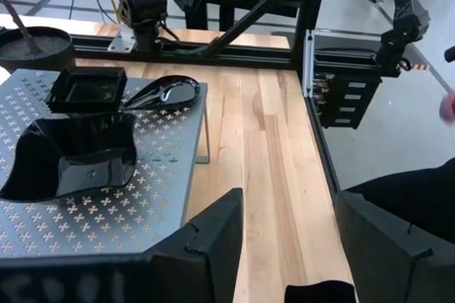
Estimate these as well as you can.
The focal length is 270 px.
From the camera's perspective, does the hand sit right or left of the dark glossy square mini plate at x=87, y=91?
A) right
B) left
=> A) right
Up or down: which image direction moves the gripper away from the dark glossy square mini plate at x=87, y=91?
A) down
B) up
=> A) down
Which way in the image, up or down, should the robot move the dark glossy square mini plate at x=87, y=91 to put it at the wavy-edged glossy black dish at x=76, y=151?
A) down
B) up
=> A) down
